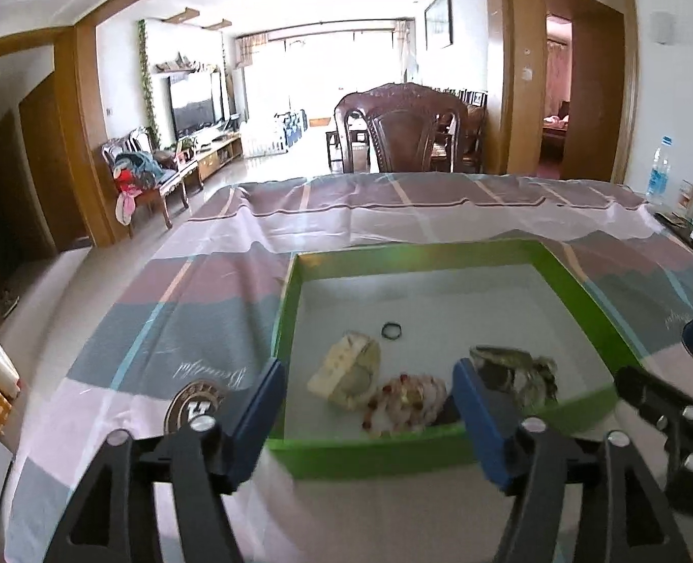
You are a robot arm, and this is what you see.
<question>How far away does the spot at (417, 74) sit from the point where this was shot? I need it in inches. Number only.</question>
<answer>179.9</answer>
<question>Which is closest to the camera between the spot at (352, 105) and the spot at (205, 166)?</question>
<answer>spot at (352, 105)</answer>
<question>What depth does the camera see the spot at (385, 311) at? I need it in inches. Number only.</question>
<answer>13.3</answer>
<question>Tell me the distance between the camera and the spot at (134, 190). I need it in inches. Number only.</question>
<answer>91.8</answer>
